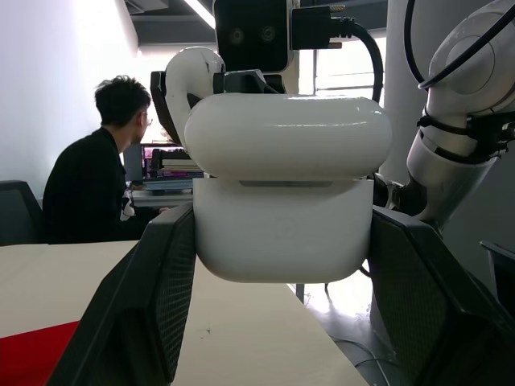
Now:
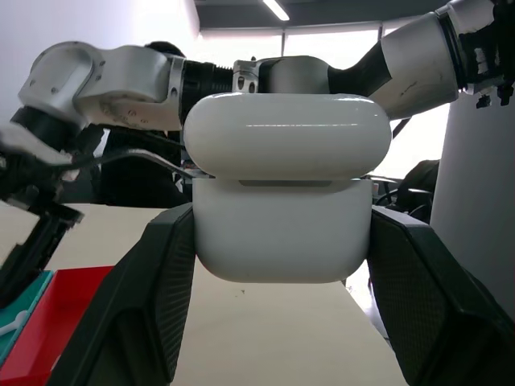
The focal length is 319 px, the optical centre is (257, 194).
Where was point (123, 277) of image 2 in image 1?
on the gripper
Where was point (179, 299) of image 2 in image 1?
on the gripper
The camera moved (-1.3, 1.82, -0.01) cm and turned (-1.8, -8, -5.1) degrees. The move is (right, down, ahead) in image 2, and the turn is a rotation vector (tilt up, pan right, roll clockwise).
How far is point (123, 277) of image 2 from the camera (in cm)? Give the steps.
Same point in image 1: it moves with the camera, so can't triangulate
Estimated depth ≈ 6.4 cm
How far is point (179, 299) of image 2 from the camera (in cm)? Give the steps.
Same point in image 1: it moves with the camera, so can't triangulate
Estimated depth ≈ 7.4 cm
